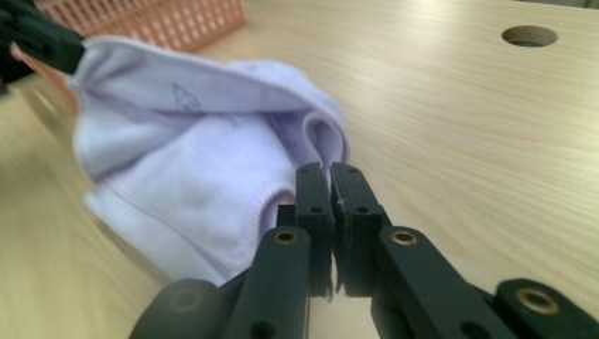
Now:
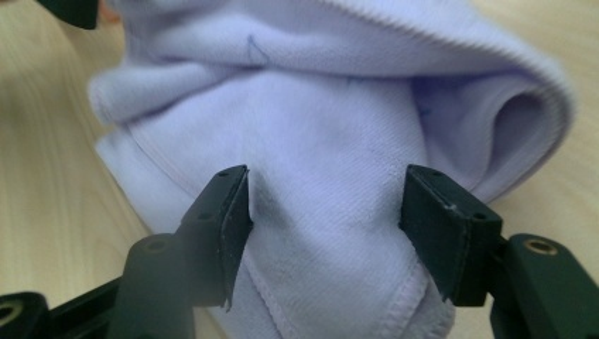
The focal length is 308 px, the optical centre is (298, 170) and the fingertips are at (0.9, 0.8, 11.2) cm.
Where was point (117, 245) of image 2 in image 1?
[102, 268]
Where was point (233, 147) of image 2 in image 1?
[175, 177]
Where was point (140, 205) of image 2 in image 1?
[122, 231]
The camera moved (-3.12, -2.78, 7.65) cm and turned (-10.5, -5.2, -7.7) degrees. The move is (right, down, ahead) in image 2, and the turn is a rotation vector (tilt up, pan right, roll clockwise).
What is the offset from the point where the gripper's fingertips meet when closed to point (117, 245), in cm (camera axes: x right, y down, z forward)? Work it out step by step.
Same point in image 1: (102, 268)
Lens distortion: small
With the camera's turn undone = (102, 268) rotated by (10.5, 5.2, 7.7) degrees = (138, 183)
Disparity in y = 183 - 245 = -62 px
Pixels from centre = 183 - 170 = 13 px
Depth = (focal length * move down - pixels from centre * move ahead) / disparity = (308 * (-2.78) - 13 * 7.65) / (-62) = (-856.24 - 99.45) / (-62) = -955.69 / (-62) = 15.4 cm
Right of the camera = (x - centre x) * depth / focal length = (117 - 298) * 15.4 / 308 = -9.1 cm
Down from the camera = (y - centre y) * depth / focal length = (245 - 170) * 15.4 / 308 = 3.8 cm
From the fingertips = (right, down, depth) - fingertips = (-9.1, 3.8, 15.4) - (0.9, 0.8, 11.2) = (-10.0, 3.0, 4.2) cm
Between the fingers? no
